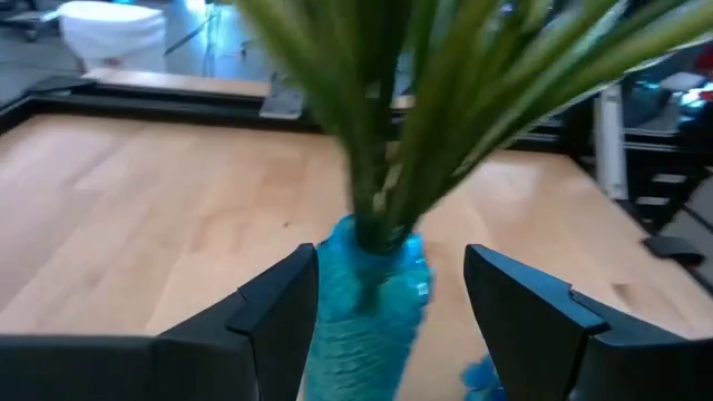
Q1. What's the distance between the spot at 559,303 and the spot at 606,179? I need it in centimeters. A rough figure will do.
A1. 50

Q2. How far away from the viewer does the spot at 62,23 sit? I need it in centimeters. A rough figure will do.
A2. 188

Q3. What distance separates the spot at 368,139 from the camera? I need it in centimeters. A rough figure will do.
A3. 9

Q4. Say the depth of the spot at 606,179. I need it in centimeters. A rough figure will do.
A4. 47

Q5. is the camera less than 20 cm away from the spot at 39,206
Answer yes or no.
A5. no

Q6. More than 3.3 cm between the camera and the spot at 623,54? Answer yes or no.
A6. yes

